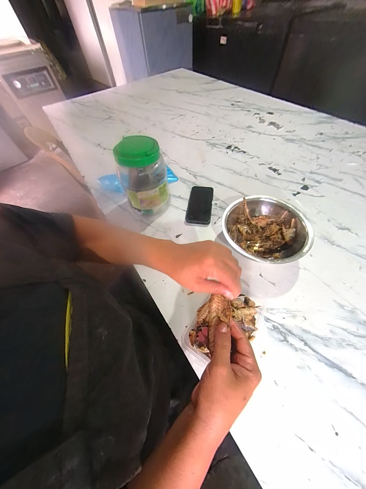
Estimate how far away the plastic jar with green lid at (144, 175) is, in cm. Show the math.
Edges: (133, 135), (153, 215)
Real size across the view ≈ 24.9 cm
Size in the image = √((153 − 133)² + (215 − 135)²) = 82 px
Focal length ≈ 170 px
Distance = focal length × real size ÷ size in the image = 170 × 24.9 ÷ 82 = 51.6 cm
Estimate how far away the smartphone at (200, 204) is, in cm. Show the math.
Edges: (201, 186), (196, 226)
Real size across the view ≈ 13.6 cm
Size in the image = √((201 − 196)² + (226 − 186)²) = 40 px
Distance = focal length × real size ÷ size in the image = 170 × 13.6 ÷ 40 = 57.8 cm
